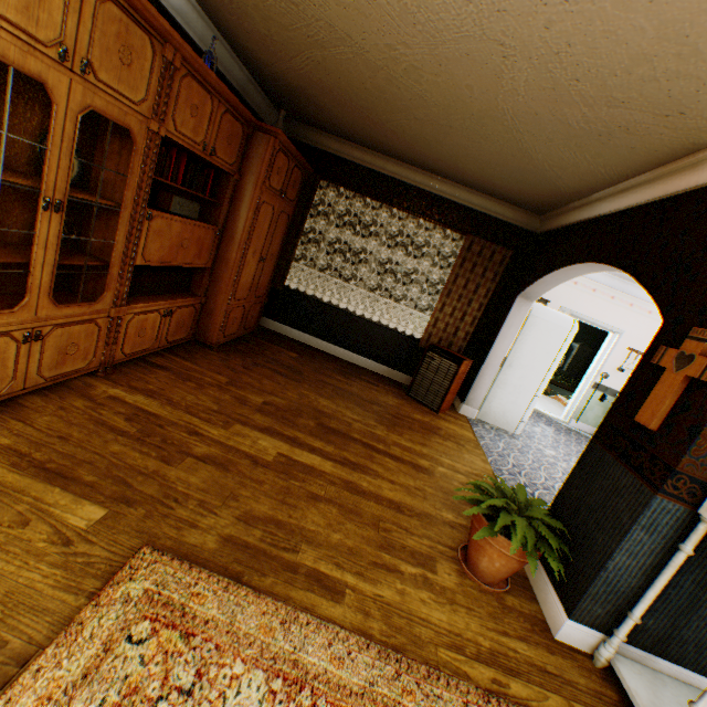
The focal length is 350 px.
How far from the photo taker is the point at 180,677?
1312mm

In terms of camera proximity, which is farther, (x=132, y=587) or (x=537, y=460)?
(x=537, y=460)

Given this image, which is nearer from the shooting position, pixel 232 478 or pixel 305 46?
pixel 232 478

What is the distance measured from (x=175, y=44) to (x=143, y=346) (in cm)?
241

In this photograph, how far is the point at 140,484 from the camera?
2.11 metres

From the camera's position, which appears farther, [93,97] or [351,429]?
[351,429]

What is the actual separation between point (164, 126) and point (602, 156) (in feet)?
11.6

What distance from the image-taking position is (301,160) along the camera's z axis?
453cm

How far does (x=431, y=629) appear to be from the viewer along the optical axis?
1.93 meters

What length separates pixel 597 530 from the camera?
2.20m

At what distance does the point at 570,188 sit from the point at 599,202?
1.12 feet

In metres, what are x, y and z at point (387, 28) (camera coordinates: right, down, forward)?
(0.24, -2.28, 2.48)

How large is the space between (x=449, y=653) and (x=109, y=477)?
6.91 ft

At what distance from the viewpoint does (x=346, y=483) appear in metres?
2.87

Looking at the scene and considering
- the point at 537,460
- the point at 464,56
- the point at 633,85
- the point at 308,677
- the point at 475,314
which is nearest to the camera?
the point at 308,677

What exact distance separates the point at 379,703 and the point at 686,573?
186cm

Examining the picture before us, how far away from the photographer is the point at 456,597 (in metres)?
2.20

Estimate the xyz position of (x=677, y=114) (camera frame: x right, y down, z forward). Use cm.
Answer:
(203, -149, 221)

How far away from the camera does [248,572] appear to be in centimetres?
184

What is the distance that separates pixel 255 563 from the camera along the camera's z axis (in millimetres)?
1900

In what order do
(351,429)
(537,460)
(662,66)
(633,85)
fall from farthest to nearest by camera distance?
(537,460), (351,429), (633,85), (662,66)

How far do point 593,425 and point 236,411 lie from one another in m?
8.02

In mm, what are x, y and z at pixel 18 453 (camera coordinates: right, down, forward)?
(-1889, 563, 1991)
